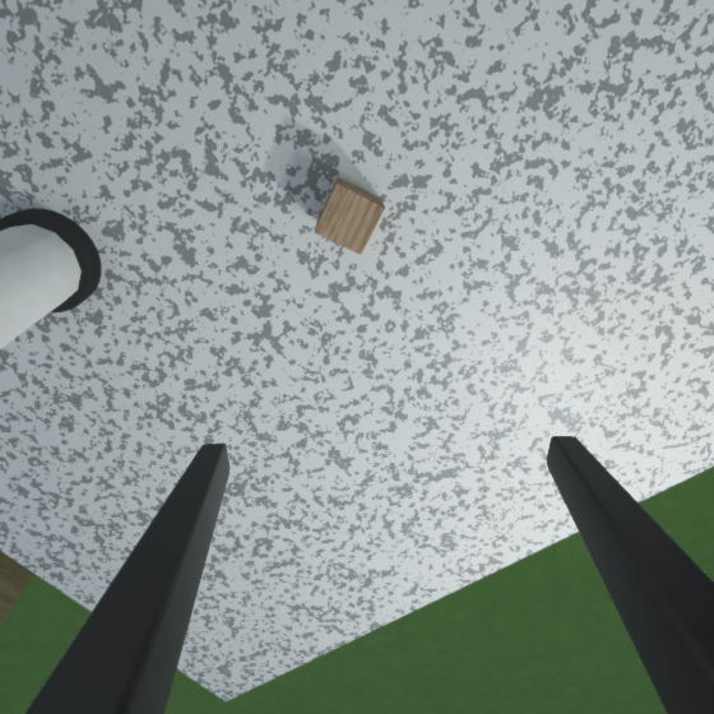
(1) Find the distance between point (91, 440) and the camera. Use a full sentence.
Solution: The distance from the camera to point (91, 440) comes out to 0.547 m.
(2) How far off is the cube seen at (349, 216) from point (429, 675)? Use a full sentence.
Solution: Between point (429, 675) and the cube seen at (349, 216), the distance is 2.393 m.
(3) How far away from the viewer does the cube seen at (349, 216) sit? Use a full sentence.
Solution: As far as I can tell, the cube seen at (349, 216) is 0.402 m from the camera.
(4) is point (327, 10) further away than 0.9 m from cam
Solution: No
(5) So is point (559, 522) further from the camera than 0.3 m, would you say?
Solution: Yes
